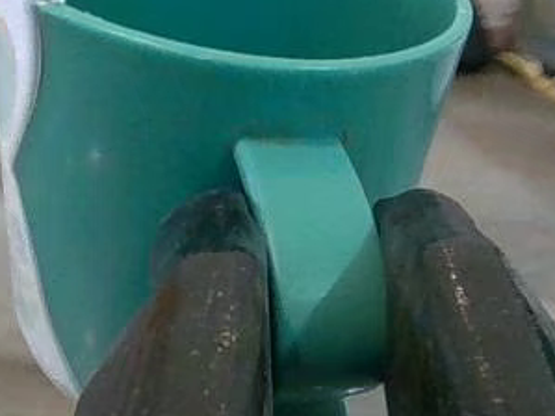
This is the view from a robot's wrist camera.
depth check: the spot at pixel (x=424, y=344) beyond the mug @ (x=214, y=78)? no
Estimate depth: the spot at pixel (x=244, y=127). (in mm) It's about 102 mm away.
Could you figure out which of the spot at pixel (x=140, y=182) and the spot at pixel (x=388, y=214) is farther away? The spot at pixel (x=140, y=182) is deeper.
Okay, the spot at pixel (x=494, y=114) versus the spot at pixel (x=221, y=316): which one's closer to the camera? The spot at pixel (x=221, y=316) sits closer.
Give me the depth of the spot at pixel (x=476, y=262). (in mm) I'd estimate 75 mm.
